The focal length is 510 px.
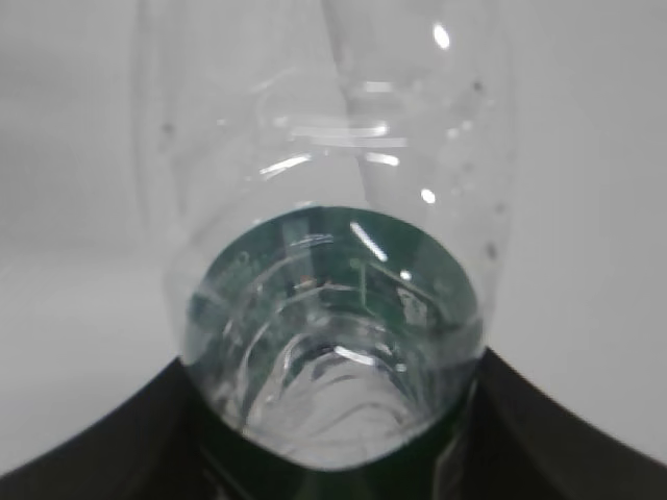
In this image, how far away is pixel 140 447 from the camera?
7.1 cm

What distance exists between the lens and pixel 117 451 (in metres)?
0.069

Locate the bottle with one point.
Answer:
(323, 260)

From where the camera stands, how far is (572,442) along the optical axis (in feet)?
0.234

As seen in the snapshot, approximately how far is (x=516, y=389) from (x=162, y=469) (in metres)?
0.057

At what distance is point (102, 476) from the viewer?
0.207 ft

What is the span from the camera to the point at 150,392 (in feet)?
0.282

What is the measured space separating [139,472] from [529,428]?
0.054 metres

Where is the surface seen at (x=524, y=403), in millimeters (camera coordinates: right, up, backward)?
(30, -28, -82)

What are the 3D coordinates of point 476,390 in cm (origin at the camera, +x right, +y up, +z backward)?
(2.4, -2.8, -8.9)

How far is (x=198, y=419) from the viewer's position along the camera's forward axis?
8.8cm

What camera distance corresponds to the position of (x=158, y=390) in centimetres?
8.6

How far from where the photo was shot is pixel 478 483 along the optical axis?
0.290 ft
